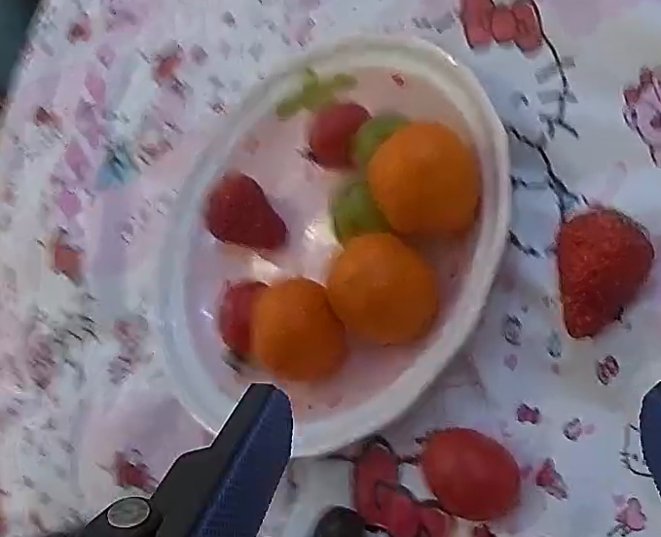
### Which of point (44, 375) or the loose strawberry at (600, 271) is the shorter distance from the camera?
the loose strawberry at (600, 271)

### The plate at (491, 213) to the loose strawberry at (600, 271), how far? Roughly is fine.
5 centimetres

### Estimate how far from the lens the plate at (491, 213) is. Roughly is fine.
21 centimetres

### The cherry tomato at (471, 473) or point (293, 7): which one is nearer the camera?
the cherry tomato at (471, 473)

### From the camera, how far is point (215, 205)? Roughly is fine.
30 centimetres

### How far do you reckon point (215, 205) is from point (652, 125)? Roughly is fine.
21 centimetres

